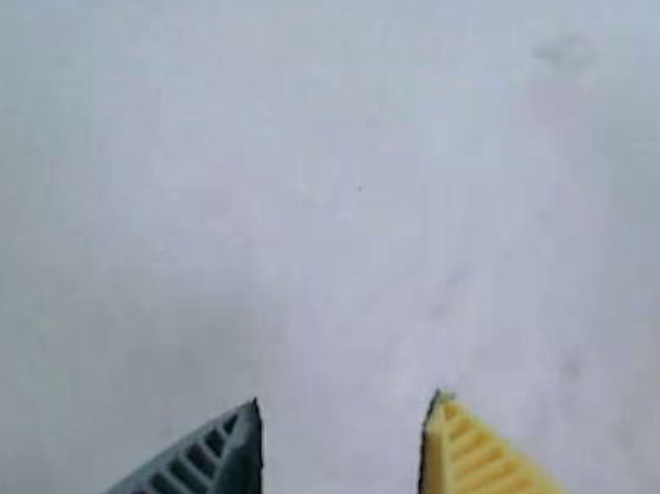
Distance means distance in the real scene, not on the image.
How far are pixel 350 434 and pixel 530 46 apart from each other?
6.59 inches

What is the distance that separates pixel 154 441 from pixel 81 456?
0.018 metres

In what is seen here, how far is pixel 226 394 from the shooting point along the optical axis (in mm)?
203

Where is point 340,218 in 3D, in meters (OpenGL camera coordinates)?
(0.003, 0.009, -0.237)

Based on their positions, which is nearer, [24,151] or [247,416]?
[247,416]

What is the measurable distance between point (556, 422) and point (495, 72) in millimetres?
130

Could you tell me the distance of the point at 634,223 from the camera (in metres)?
0.253

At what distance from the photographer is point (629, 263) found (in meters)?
0.245

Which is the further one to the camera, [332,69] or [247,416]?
[332,69]

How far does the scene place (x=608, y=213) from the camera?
25.4cm

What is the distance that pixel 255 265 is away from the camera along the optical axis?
22.5 cm

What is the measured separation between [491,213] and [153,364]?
0.118m

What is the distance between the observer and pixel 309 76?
26.5 cm

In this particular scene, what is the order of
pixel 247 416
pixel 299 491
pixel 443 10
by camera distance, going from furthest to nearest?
pixel 443 10 > pixel 299 491 > pixel 247 416

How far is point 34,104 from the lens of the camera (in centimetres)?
24.1

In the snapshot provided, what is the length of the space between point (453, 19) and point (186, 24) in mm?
100

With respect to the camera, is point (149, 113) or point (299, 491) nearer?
point (299, 491)

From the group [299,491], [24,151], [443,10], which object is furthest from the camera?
[443,10]

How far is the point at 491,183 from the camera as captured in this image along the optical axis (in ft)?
0.832

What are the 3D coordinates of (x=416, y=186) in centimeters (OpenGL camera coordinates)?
(2.8, 2.0, -24.8)

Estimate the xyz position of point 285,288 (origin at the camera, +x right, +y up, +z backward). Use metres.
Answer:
(-0.013, -0.012, -0.222)

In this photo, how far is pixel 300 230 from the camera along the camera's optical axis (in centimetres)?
23.3

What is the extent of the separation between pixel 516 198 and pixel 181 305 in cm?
11.5
